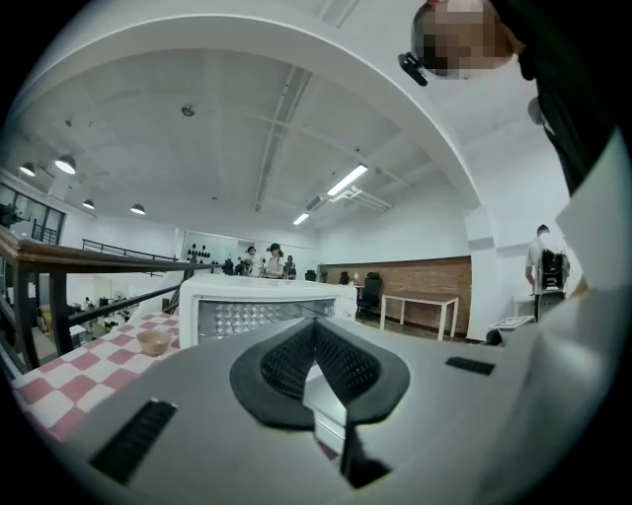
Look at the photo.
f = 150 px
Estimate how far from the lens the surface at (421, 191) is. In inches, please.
approximately 107.8 inches
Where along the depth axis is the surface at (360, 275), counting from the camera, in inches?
approximately 170.1 inches
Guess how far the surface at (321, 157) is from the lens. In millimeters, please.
approximately 2954 millimeters
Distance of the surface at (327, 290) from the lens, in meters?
approximately 0.369 meters
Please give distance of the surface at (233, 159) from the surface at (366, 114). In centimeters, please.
approximately 309.5 centimeters
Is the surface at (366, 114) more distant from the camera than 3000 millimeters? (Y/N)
N
